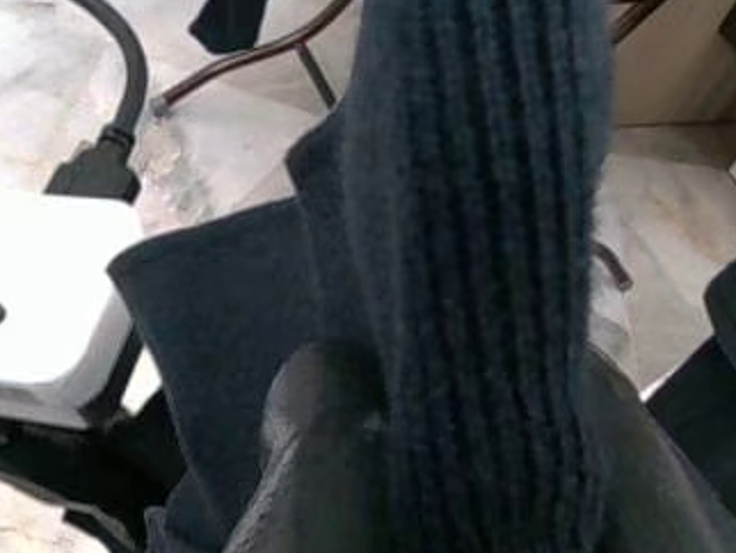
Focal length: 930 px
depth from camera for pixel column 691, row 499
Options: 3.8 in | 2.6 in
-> 2.6 in
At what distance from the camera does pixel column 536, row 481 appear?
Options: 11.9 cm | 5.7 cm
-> 5.7 cm
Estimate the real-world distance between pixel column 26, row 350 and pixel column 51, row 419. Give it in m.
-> 0.021 m
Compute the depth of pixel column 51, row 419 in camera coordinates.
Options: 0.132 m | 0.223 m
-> 0.223 m
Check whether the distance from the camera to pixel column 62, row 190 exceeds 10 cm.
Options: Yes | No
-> Yes
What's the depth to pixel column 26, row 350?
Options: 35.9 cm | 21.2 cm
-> 21.2 cm
